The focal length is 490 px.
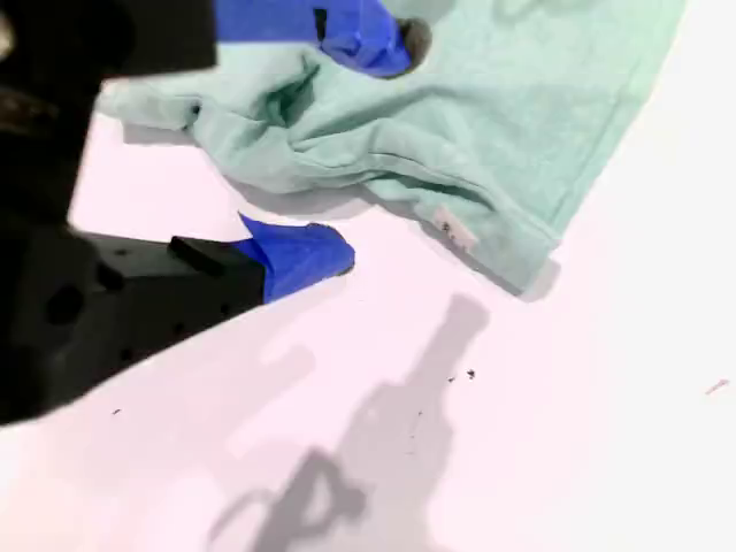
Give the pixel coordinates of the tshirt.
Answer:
[496, 127]

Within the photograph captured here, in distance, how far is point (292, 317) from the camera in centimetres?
20.4

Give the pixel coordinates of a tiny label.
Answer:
(447,228)

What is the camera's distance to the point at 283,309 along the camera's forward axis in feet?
0.68

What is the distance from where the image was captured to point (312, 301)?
0.659 feet
